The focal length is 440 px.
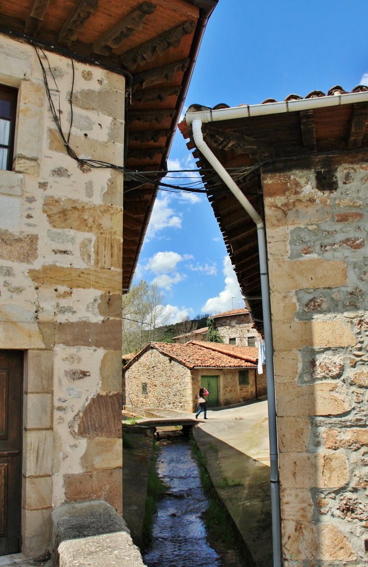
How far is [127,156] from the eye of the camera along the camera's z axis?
200 inches

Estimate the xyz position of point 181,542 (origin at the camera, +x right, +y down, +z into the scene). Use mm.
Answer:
(-39, 3617, 6145)

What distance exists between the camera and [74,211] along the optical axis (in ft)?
11.2

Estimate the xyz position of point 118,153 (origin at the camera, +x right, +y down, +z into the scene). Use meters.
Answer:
(-0.55, -1.10, 3.73)

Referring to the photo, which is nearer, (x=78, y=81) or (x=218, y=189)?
(x=78, y=81)

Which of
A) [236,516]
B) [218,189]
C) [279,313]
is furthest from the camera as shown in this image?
[236,516]

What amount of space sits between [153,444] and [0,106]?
35.8ft

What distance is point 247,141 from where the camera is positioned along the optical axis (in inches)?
153

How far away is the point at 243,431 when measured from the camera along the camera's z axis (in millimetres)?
13586

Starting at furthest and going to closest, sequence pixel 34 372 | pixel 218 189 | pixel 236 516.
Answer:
pixel 236 516 > pixel 218 189 > pixel 34 372

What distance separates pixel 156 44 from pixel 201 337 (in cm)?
3648

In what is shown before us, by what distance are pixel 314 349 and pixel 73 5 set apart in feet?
10.6

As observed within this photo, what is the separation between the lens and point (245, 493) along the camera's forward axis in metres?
6.85

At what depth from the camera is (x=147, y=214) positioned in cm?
628

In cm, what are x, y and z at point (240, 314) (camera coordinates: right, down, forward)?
(433, 233, 3347)

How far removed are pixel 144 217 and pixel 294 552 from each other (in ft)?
14.8

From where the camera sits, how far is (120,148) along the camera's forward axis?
12.3 ft

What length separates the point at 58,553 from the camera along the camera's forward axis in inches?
92.0

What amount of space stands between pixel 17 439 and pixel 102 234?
5.31ft

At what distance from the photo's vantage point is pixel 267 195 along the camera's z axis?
3.83 meters

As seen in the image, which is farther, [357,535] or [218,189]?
[218,189]

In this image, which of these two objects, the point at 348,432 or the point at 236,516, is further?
the point at 236,516

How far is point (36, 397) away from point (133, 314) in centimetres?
2718
